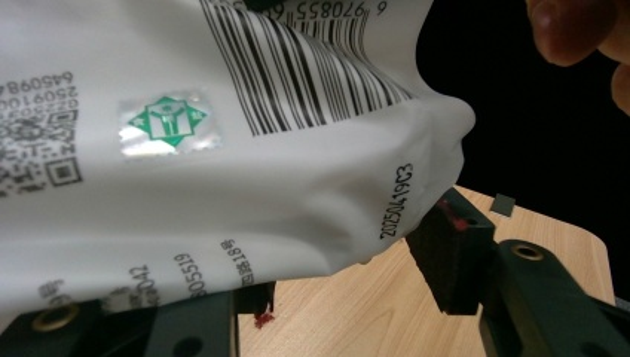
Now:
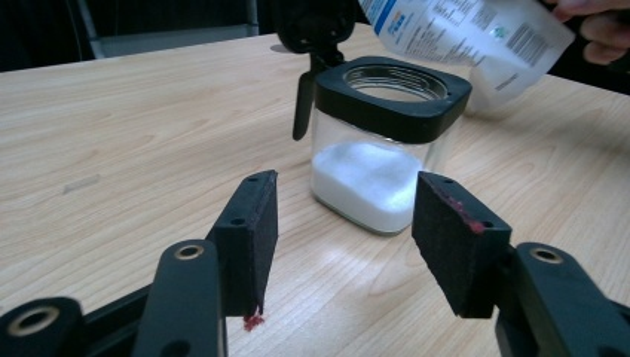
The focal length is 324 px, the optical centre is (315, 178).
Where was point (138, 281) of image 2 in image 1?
out of view
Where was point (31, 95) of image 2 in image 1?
out of view
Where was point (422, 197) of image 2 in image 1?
on the gripper
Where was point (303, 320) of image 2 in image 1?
out of view
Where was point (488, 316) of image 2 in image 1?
on the gripper
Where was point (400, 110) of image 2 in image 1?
out of view
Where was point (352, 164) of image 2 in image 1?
out of view
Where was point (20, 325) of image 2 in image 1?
on the gripper
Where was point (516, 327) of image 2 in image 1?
on the gripper
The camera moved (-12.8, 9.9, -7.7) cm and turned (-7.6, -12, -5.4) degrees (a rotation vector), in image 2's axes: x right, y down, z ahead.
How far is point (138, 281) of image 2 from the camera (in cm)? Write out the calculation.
Same point in image 1: out of view, so can't triangulate
Estimated depth ≈ 16.3 cm
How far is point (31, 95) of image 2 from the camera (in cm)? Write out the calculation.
Same point in image 1: out of view, so can't triangulate
Estimated depth ≈ 32.5 cm
